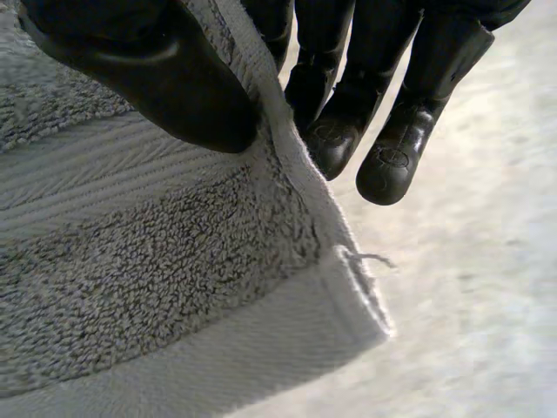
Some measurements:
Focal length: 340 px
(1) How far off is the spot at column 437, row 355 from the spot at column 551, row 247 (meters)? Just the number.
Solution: 0.29
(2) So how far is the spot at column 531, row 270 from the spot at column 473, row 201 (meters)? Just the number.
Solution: 0.16
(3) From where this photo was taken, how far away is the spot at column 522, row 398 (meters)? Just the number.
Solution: 0.57
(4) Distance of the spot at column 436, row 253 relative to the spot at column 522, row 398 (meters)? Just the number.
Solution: 0.27
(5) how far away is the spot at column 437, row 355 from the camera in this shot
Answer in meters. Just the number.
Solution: 0.58
